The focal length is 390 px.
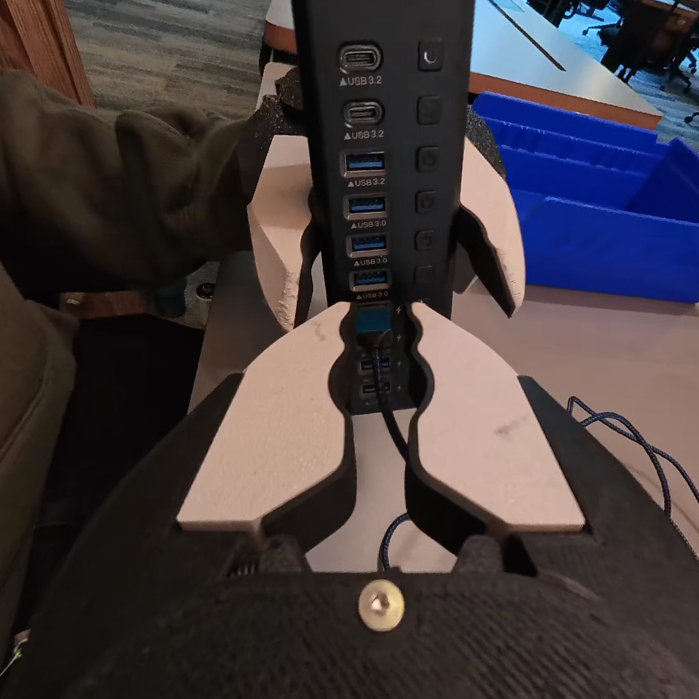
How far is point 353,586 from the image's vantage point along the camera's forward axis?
0.05 metres

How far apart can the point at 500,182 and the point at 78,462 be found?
0.27m

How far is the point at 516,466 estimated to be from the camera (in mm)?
71

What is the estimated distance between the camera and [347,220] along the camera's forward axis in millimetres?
129

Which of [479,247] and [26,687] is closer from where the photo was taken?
[26,687]

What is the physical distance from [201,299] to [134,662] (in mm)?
1247

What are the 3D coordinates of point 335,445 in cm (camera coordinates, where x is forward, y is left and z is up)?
(7.8, 0.2, -1.8)

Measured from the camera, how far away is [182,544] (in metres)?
0.06

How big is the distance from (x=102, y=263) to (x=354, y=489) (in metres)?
0.28

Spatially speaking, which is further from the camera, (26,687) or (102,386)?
(102,386)

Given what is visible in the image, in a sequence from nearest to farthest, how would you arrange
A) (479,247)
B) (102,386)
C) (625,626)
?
(625,626) → (479,247) → (102,386)

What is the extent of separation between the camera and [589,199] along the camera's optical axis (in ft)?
1.69

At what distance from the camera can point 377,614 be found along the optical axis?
54 mm

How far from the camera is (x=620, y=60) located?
8.709ft

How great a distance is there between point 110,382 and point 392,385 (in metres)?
0.22

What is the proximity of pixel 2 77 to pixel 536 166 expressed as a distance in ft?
1.69

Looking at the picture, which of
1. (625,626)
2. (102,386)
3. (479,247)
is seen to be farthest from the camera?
(102,386)

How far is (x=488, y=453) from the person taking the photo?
74 mm

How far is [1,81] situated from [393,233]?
11.62 inches

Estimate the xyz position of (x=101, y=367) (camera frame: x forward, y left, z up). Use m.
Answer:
(0.291, 0.171, -0.011)

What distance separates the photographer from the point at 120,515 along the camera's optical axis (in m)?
0.07

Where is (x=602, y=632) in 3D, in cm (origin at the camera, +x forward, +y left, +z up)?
(4.7, -3.1, -3.4)
